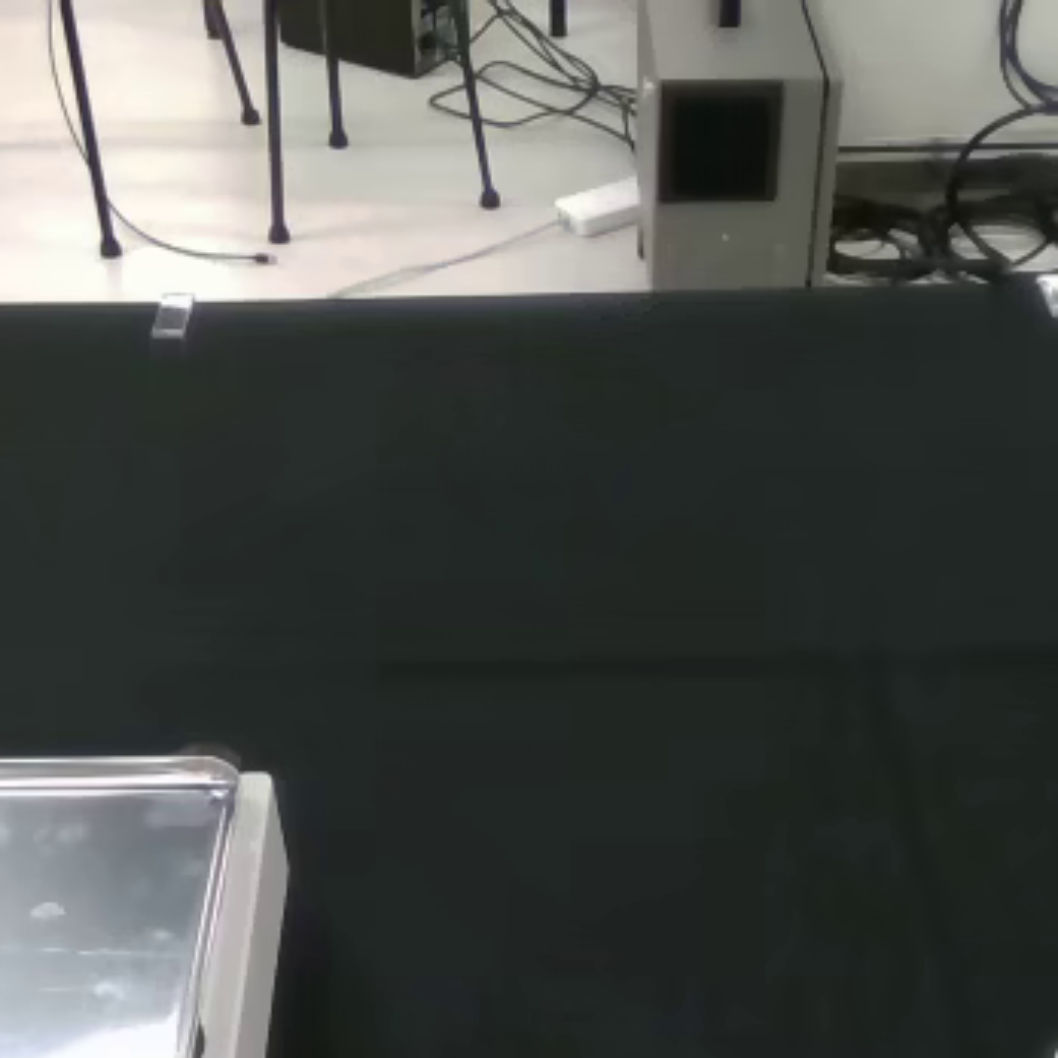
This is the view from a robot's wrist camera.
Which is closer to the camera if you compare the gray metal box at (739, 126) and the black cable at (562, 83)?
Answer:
The gray metal box.
